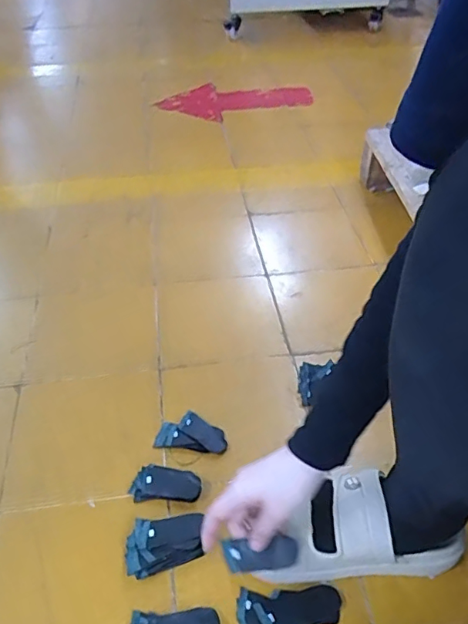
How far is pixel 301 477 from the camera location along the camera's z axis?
448 millimetres

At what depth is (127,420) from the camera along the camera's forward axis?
0.678 m

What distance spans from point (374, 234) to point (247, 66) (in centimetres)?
89.2

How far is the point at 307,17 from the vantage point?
1.759 m

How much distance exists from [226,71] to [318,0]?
0.425 meters

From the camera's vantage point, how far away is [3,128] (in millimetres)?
1372

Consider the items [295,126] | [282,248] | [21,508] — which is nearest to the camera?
[21,508]

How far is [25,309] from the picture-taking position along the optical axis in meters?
0.857

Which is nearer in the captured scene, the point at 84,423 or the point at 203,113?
the point at 84,423

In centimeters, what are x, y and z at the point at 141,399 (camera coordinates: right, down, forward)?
(-12.8, 12.3, 70.5)

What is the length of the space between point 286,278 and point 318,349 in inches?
7.22

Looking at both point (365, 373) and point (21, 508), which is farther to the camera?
point (21, 508)

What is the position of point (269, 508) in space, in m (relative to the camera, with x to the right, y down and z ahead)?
(0.032, 0.179, 0.448)

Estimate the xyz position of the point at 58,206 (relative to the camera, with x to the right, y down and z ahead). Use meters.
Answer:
(-0.355, -0.210, 1.061)

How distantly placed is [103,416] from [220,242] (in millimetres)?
414

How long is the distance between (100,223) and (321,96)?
0.793 metres

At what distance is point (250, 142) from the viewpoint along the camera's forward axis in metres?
1.278

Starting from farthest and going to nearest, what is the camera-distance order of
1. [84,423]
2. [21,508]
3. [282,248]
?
[282,248]
[84,423]
[21,508]

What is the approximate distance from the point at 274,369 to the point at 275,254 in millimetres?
285

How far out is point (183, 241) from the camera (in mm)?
960

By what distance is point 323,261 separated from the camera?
934 mm

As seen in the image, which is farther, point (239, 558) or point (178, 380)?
point (178, 380)

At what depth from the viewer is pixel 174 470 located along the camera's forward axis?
0.608m
